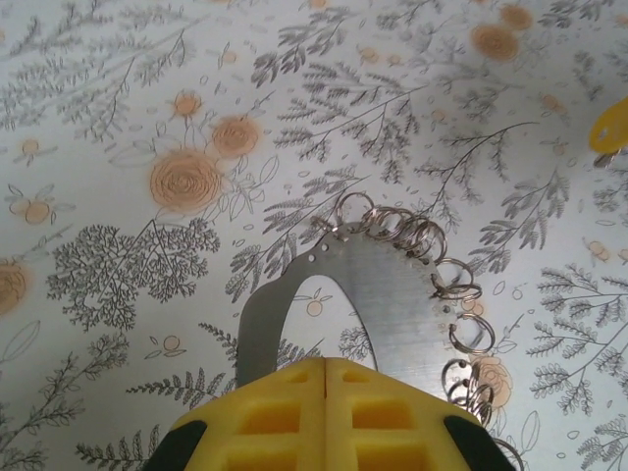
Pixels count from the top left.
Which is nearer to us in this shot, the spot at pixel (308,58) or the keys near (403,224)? keys near (403,224)
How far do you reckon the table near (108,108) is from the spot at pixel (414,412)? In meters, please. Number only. 0.245
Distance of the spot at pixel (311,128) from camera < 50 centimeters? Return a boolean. true
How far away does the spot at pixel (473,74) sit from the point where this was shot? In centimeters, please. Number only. 28.4
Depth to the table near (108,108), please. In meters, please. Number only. 0.232
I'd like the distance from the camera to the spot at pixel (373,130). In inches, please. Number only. 9.9
